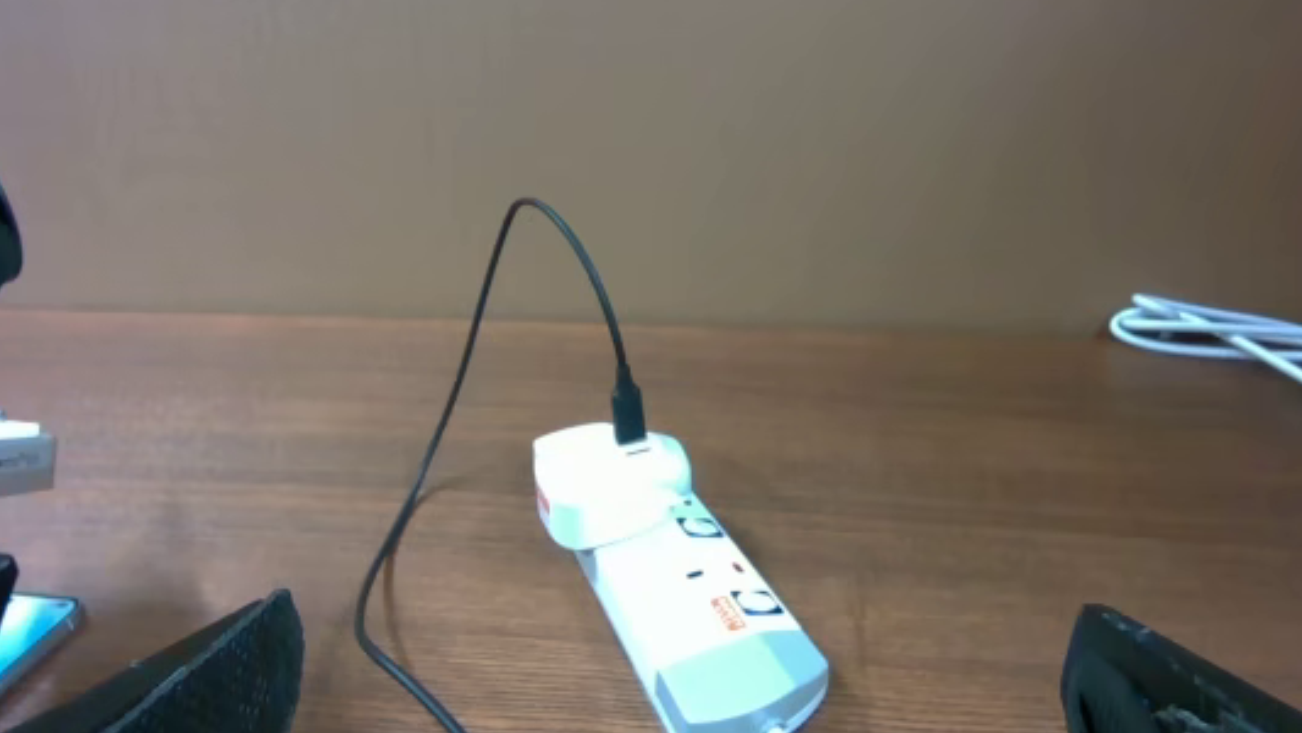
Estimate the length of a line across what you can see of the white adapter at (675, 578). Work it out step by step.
Real span ≈ 6.5 cm
Edges: (609, 617), (734, 545)
Span in pixels = √((734 - 609)² + (617 - 545)²) = 144 px
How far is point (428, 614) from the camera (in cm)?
35.3
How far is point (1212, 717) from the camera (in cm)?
6.9
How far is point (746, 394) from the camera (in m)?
0.542
